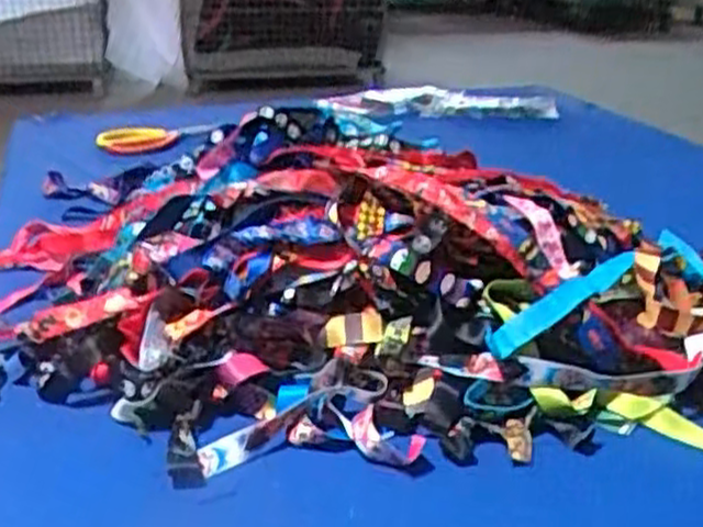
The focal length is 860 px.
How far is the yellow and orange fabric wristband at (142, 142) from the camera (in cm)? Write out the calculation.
Endpoints: (94, 143), (180, 136)
Actual span: about 12.1 cm
Span in the image = sqrt((180 - 94)^2 + (143 - 136)^2) = 86 px
Distance = focal length * actual span / span in the image = 860 * 12.1 / 86 = 121.0 cm
